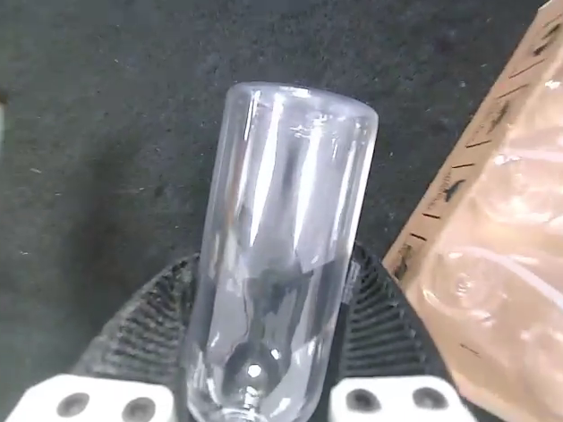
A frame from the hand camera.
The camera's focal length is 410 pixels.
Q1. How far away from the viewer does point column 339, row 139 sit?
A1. About 10.9 cm.

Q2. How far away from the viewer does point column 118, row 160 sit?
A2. About 18.8 cm.

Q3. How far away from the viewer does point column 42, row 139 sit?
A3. About 18.9 cm.

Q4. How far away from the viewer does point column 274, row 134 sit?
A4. About 10.6 cm.

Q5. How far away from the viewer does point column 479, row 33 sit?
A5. About 17.7 cm.

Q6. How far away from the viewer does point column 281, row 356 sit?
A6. About 11.3 cm.

